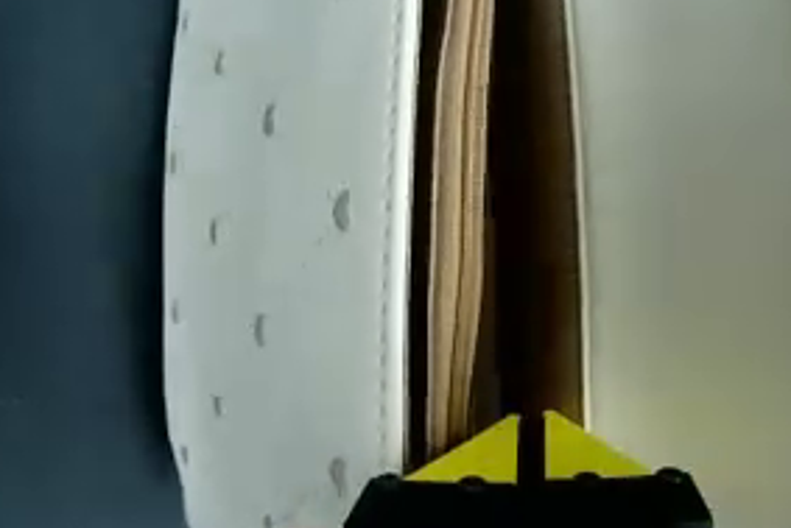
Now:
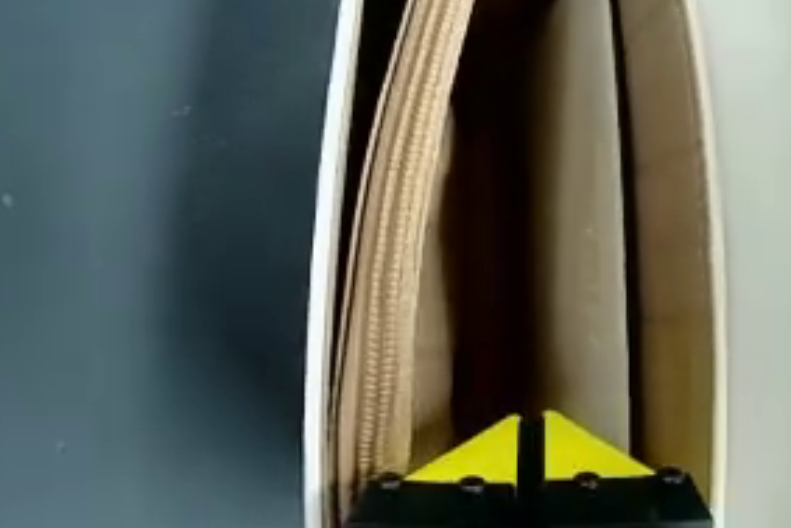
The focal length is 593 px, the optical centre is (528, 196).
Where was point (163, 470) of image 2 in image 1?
[120, 453]
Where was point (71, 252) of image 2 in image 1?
[31, 243]
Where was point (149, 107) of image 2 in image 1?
[104, 103]
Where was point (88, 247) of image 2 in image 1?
[47, 237]
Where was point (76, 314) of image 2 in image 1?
[37, 302]
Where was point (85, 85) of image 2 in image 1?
[44, 82]
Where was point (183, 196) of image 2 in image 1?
[135, 188]
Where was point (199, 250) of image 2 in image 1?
[151, 239]
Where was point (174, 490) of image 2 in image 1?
[131, 472]
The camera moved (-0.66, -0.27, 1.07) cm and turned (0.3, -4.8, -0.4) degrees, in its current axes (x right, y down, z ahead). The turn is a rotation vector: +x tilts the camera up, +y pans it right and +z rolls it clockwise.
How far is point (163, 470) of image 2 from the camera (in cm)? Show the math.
Match in image 1: (120, 453)
Lens distortion: too large to triangulate
Depth ≈ 15.0 cm
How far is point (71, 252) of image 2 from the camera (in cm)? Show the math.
Match in image 1: (31, 243)
Lens distortion: too large to triangulate
Depth ≈ 13.8 cm
